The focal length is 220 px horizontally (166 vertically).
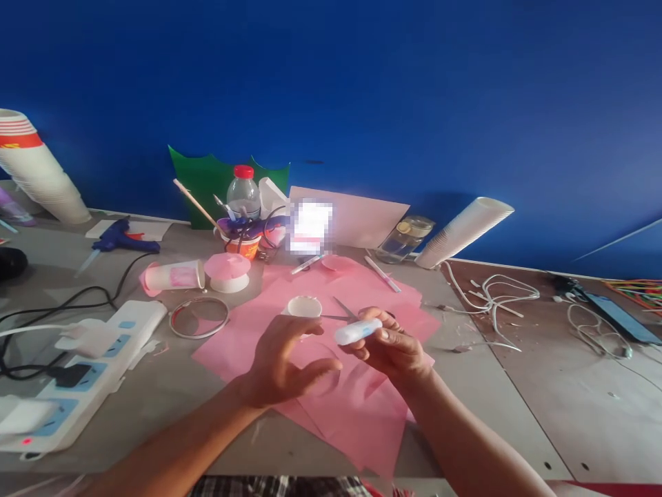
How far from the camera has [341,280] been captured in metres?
0.475

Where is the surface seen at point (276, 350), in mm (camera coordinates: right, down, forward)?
(-53, 130, 205)

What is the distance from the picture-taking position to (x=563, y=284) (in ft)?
2.243

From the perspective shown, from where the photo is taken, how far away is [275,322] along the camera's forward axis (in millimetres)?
237

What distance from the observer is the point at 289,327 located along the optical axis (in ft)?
0.713

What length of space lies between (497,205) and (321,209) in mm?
337

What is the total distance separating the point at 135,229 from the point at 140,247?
90 millimetres

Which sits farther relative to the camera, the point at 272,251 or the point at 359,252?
the point at 359,252

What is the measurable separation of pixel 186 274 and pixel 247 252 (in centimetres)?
12.2

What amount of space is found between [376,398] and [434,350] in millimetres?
158

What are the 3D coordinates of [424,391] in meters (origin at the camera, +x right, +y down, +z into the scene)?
(0.108, 0.223, 0.269)

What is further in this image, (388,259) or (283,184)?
(388,259)

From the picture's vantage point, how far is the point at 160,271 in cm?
33.3

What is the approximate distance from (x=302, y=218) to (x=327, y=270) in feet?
0.533

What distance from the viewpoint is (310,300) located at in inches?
13.18

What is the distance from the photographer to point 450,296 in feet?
1.733

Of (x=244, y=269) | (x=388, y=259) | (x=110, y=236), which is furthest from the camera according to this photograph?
(x=388, y=259)

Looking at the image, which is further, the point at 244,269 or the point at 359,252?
the point at 359,252

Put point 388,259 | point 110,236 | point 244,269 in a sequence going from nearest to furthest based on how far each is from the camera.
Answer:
1. point 244,269
2. point 110,236
3. point 388,259

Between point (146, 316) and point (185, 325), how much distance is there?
5.7cm

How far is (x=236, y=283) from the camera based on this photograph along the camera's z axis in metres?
0.388

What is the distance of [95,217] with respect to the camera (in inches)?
17.95

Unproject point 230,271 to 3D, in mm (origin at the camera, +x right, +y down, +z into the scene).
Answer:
(-164, 49, 342)
